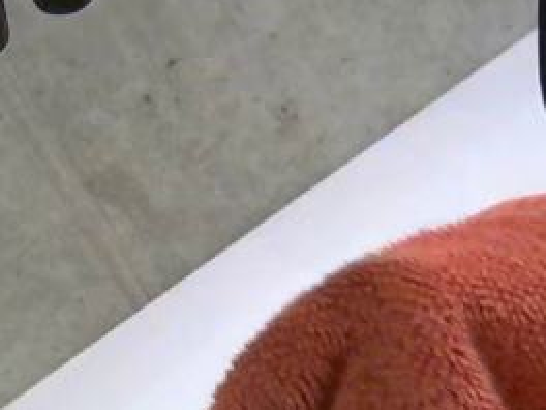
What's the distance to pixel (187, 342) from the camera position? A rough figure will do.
approx. 23in
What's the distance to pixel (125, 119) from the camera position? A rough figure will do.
approx. 28in
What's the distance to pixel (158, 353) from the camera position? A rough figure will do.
approx. 24in
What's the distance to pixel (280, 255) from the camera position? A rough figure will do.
approx. 26in
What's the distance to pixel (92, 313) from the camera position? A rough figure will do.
approx. 28in
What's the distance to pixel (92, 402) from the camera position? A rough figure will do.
approx. 23in
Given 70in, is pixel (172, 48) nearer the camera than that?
yep
